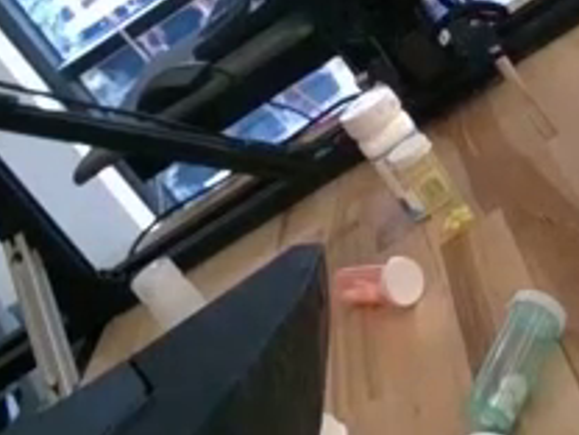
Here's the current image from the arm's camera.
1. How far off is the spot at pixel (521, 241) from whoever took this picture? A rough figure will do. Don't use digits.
Four hundred eighty-seven millimetres.
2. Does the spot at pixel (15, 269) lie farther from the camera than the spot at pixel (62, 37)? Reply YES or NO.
NO.
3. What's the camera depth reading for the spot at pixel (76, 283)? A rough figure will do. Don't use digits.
Eight hundred sixteen millimetres.
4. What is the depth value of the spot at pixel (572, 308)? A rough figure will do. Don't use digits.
Four hundred twelve millimetres.
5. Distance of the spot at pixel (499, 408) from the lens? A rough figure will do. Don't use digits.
Three hundred seventy-eight millimetres.
